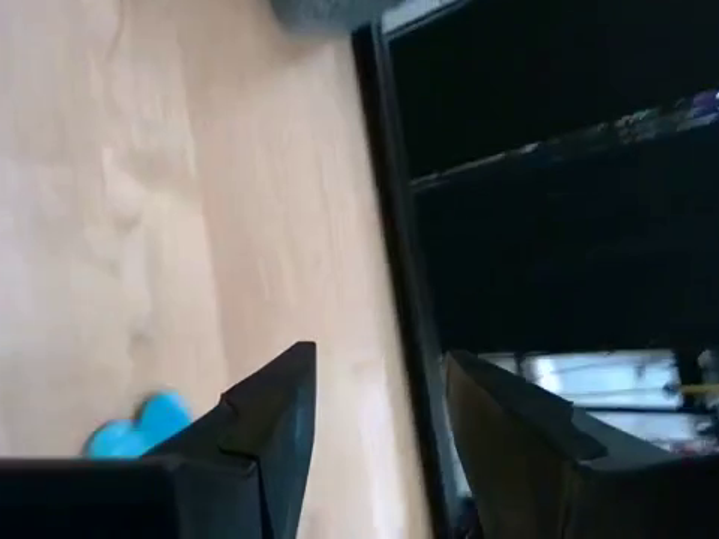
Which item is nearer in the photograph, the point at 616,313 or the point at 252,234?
the point at 252,234

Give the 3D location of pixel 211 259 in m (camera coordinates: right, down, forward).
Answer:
(-0.072, -0.005, 0.232)

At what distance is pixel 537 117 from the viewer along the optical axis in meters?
1.218

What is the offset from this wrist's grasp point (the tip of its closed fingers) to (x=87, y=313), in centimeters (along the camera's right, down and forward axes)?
(-11.0, -0.2, 7.1)

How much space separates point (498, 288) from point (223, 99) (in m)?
1.228

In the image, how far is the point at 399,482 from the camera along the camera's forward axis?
333 mm

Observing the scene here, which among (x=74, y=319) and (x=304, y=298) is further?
(x=304, y=298)

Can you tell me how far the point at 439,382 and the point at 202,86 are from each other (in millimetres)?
259

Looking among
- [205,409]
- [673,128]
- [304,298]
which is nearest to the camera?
[205,409]

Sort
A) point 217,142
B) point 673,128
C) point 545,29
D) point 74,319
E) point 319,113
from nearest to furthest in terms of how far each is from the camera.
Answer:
point 74,319 < point 217,142 < point 319,113 < point 673,128 < point 545,29

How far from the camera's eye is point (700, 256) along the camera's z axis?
1105mm

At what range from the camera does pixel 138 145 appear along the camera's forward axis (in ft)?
0.682

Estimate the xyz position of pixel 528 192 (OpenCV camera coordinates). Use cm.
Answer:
(42.9, -19.8, 126.4)

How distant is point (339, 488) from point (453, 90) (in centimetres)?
125.9

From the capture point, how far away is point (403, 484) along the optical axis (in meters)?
0.336

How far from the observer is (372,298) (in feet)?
1.115

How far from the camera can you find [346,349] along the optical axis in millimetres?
308

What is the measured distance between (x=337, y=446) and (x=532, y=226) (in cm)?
111.6

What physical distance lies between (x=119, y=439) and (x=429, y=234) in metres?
1.306

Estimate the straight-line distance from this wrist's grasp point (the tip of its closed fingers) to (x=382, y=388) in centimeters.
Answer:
23.3

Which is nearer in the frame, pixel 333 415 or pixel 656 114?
pixel 333 415

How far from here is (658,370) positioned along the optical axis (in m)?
1.460

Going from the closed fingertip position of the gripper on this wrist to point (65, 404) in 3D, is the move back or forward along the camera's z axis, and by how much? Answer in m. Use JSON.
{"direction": "forward", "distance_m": 0.059}

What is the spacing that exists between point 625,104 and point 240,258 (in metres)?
1.144

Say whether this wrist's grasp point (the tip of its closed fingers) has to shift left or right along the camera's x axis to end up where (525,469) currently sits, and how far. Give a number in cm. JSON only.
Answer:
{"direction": "right", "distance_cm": 1.8}

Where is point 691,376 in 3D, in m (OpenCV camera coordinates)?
(0.938, 0.303, 1.409)

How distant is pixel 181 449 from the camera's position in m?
0.058
